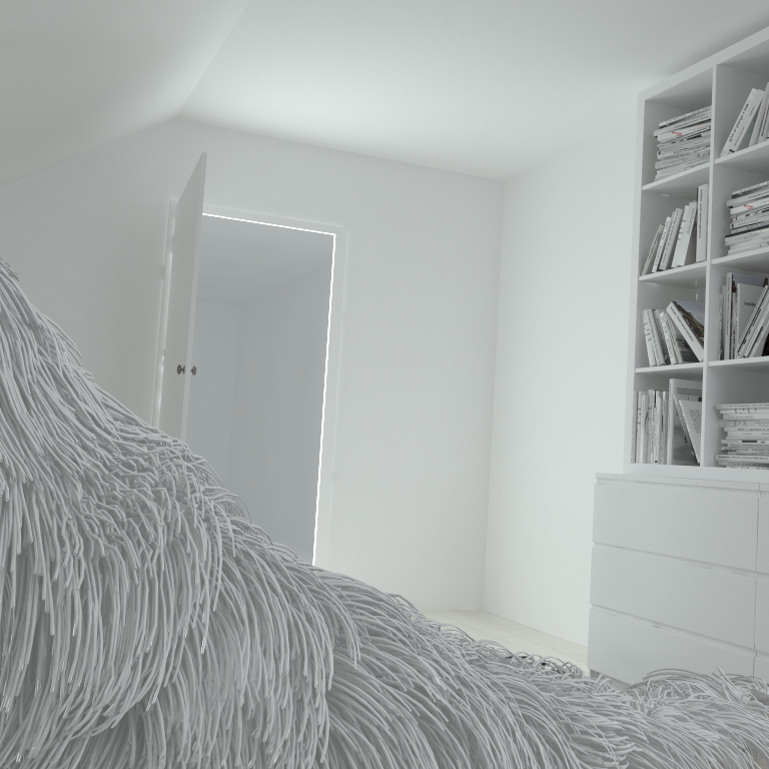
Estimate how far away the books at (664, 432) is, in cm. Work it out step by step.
Edge pixels: (665, 391), (661, 464)
Physical size ~ 28.2 cm
Apparent size = sqrt((665 - 661)**2 + (464 - 391)**2) = 73 px
Focal length ~ 890 px
Distance = focal length * physical size / apparent size = 890 * 28.2 / 73 = 343.8 cm
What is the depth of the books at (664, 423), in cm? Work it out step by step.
Edge pixels: (666, 391), (663, 464)
Physical size ~ 28.5 cm
Apparent size = sqrt((666 - 663)**2 + (464 - 391)**2) = 73 px
Distance = focal length * physical size / apparent size = 890 * 28.5 / 73 = 347.5 cm
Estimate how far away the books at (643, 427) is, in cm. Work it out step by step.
Edge pixels: (643, 392), (641, 462)
Physical size ~ 28.0 cm
Apparent size = sqrt((643 - 641)**2 + (462 - 392)**2) = 70 px
Distance = focal length * physical size / apparent size = 890 * 28.0 / 70 = 356.0 cm
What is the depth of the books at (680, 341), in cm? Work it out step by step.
Edge pixels: (665, 314), (695, 362)
Physical size ~ 21.9 cm
Apparent size = sqrt((695 - 665)**2 + (362 - 314)**2) = 57 px
Distance = focal length * physical size / apparent size = 890 * 21.9 / 57 = 341.9 cm
